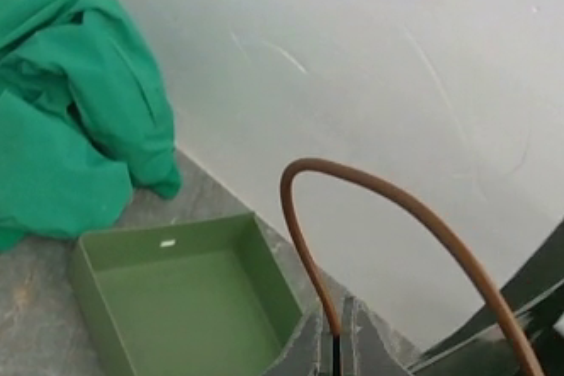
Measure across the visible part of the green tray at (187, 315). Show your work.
True size ≈ 19.5 cm
Edges: (96, 348), (285, 276)
Size in pixels = sqrt((285 - 96)^2 + (348 - 276)^2) = 202 px
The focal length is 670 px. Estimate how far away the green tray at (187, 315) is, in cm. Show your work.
Depth = focal length * true size / size in pixels = 670 * 19.5 / 202 = 64.7 cm
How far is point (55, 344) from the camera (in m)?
0.570
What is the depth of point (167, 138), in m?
0.700
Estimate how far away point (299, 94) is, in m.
0.732
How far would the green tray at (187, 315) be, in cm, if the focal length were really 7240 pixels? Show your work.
Depth = focal length * true size / size in pixels = 7240 * 19.5 / 202 = 698.9 cm
